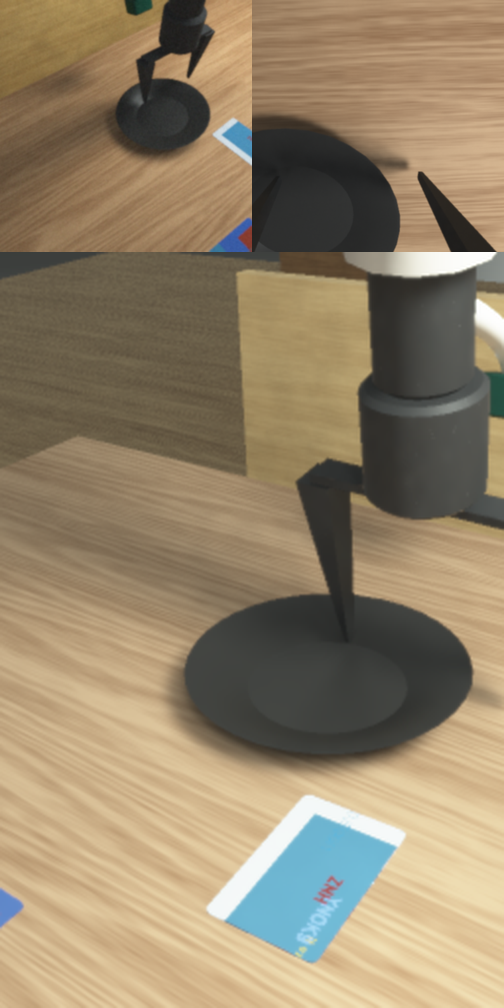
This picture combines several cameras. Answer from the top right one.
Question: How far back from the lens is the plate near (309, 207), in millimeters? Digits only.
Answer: 145

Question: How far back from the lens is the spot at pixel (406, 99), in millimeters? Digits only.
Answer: 135

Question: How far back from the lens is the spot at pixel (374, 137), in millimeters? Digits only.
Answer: 140

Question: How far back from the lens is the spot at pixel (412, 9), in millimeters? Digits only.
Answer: 118

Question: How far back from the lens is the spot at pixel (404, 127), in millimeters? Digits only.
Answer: 141

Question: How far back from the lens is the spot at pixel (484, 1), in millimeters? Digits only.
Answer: 124

